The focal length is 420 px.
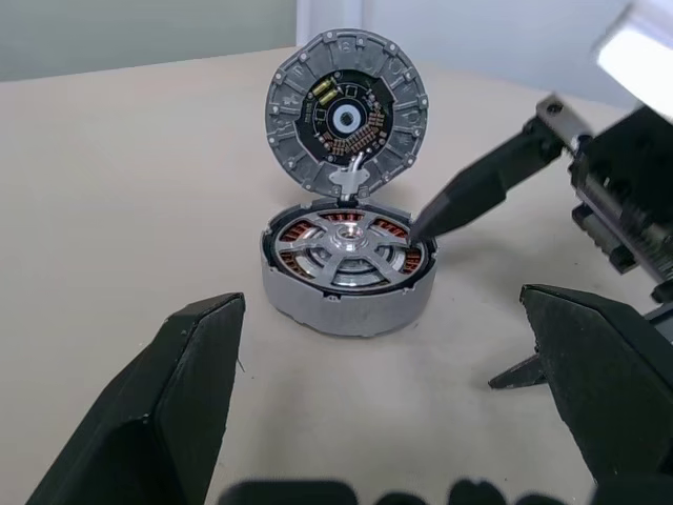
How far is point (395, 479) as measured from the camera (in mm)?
136

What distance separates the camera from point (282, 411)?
15.3cm

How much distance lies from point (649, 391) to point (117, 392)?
81 mm

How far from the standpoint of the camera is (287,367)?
0.171m

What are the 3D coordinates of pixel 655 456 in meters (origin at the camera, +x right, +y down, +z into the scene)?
(0.048, 0.030, 0.061)

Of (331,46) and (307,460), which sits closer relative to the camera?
(307,460)

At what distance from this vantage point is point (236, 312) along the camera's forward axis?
0.327 ft

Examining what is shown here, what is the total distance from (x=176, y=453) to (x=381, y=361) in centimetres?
12.3

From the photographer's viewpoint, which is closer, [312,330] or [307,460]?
[307,460]

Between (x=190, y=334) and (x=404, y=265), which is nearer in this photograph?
(x=190, y=334)

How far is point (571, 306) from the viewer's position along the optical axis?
0.085 metres

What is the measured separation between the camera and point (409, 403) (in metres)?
0.160

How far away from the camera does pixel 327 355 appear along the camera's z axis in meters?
0.178

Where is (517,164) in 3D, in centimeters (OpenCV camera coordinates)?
(7.9, -3.9, 17.8)

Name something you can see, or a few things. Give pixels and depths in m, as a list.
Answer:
- spoked rotor (348, 254): 0.193 m

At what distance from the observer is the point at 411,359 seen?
17.9cm

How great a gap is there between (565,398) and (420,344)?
0.102 m
